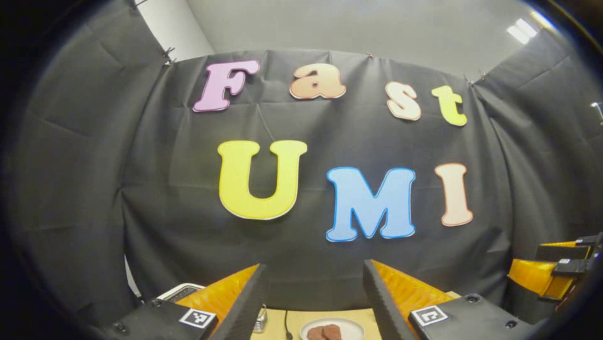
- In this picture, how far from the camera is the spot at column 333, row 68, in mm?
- About 938 millimeters from the camera.
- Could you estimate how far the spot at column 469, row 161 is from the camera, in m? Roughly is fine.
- About 0.74 meters.
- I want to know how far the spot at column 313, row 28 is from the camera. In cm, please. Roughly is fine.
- Around 211 centimeters.
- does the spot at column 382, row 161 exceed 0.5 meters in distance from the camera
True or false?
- True
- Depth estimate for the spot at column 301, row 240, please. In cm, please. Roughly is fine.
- The spot at column 301, row 240 sits about 69 centimeters away.
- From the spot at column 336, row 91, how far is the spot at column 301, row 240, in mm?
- Roughly 756 millimeters.
